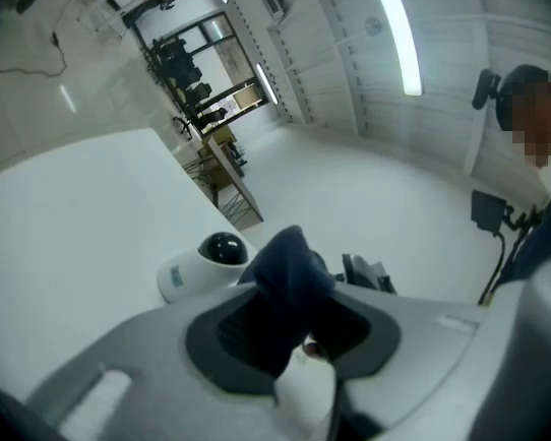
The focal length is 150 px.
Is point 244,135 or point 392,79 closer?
point 392,79

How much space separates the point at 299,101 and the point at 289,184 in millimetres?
2507

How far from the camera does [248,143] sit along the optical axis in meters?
4.203

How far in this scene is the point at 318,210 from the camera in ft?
4.861

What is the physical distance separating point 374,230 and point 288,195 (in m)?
1.049

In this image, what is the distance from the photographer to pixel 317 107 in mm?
2733

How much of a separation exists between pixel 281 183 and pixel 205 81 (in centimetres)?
418.9

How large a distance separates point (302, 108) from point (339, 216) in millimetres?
3134

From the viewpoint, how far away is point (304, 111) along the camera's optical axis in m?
3.091

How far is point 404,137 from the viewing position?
1.462 metres

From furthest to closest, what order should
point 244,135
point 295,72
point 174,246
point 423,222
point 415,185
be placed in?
point 244,135 → point 295,72 → point 415,185 → point 423,222 → point 174,246

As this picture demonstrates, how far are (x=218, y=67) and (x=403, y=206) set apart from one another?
542.7 cm

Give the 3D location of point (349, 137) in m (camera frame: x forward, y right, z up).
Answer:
(2.180, 1.231, 1.375)

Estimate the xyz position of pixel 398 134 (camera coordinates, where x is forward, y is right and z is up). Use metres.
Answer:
(1.523, 1.656, 1.133)

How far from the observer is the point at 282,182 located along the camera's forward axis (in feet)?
6.834

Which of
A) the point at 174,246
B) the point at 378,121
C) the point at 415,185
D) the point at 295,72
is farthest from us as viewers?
the point at 295,72

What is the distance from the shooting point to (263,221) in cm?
171.9

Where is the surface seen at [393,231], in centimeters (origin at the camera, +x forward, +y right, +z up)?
(100.8, 91.2, -10.1)

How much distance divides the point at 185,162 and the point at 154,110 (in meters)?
1.111

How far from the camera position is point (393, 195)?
46.63 inches

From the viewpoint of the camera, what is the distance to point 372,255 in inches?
38.79

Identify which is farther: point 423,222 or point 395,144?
point 395,144

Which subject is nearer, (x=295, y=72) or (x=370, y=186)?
(x=370, y=186)
